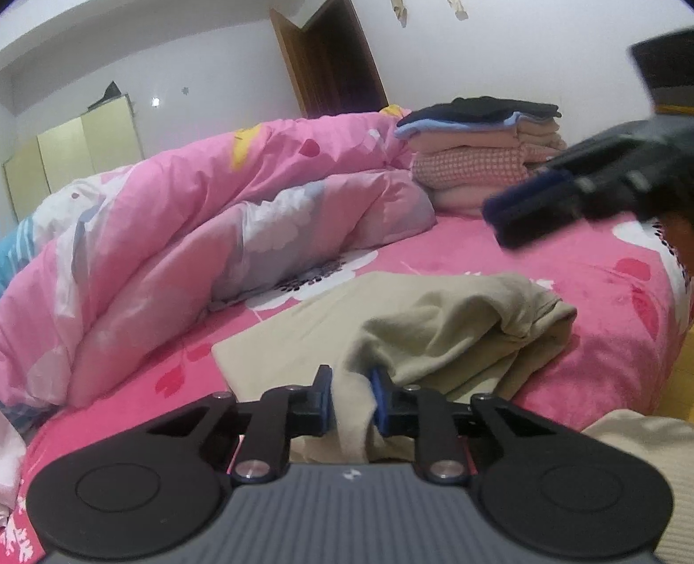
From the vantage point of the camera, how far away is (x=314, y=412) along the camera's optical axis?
97 millimetres

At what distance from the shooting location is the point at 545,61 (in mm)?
994

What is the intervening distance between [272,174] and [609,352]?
1.794 ft

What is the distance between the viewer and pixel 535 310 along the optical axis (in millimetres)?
186

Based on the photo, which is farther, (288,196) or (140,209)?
(288,196)

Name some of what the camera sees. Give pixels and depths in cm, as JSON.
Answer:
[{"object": "bed", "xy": [583, 276], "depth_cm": 28.5}, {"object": "beige garment", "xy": [441, 330], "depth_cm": 16.2}]

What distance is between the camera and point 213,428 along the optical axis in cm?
7.3

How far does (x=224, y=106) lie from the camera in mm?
2248

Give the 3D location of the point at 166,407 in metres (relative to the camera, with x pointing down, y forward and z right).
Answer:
(0.138, 0.309, -0.202)

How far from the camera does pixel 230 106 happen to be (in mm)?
2271

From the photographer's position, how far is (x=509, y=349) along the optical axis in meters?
0.18

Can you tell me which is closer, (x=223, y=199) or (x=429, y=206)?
(x=223, y=199)

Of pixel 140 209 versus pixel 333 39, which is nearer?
pixel 140 209

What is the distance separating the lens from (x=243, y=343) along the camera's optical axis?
0.943ft

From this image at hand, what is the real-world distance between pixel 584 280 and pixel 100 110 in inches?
101.79

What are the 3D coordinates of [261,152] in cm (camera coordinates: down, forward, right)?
(-23.2, 54.7, -15.3)

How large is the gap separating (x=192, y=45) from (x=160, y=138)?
879 mm

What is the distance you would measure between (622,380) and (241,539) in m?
0.24
